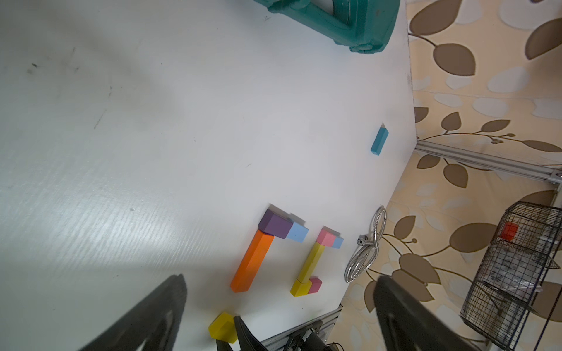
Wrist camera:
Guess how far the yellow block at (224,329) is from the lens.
0.29m.

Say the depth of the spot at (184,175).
0.19m.

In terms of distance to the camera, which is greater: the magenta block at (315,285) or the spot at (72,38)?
The magenta block at (315,285).

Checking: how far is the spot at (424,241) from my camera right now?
0.74m.

